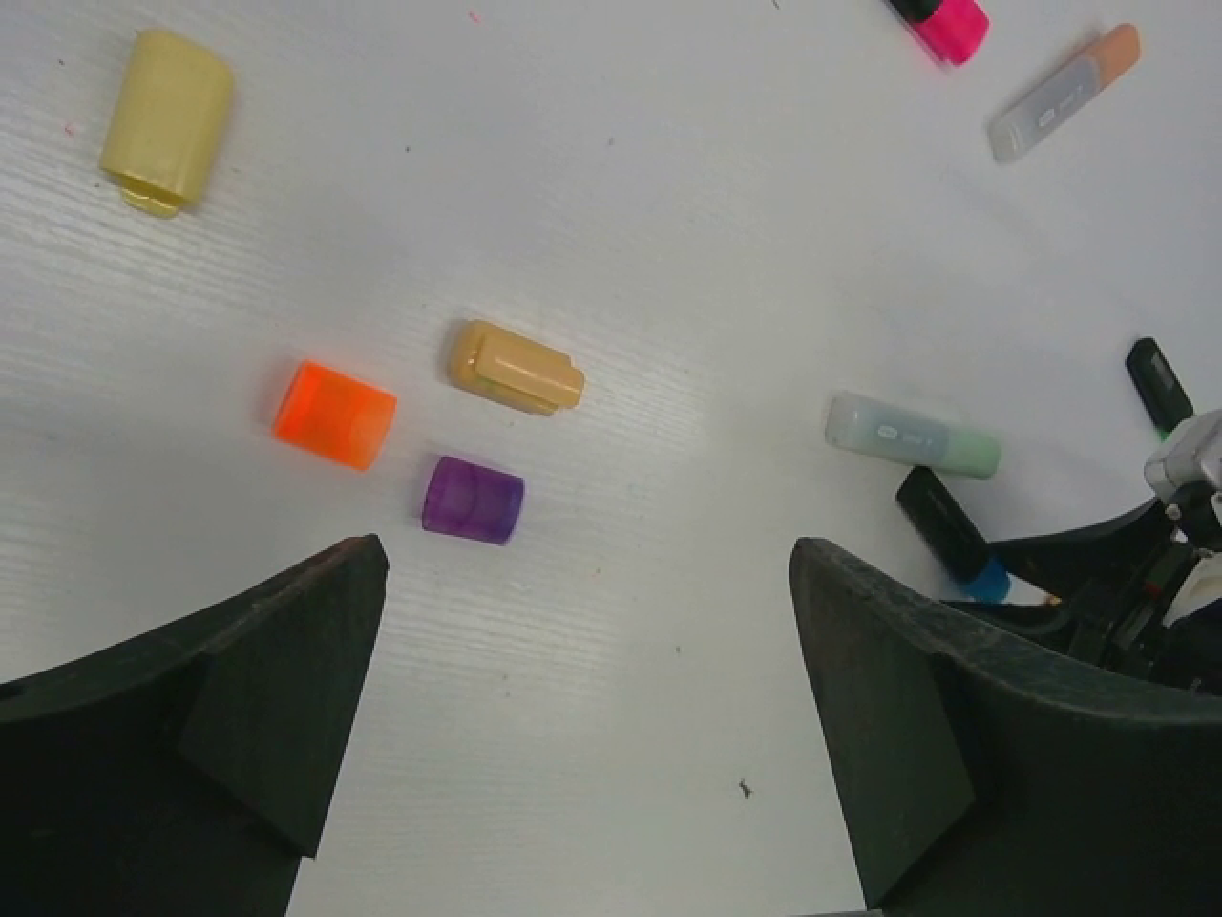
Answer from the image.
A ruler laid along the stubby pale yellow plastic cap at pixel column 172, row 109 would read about 4.6 centimeters.
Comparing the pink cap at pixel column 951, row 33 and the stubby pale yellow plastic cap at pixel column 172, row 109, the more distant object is the pink cap.
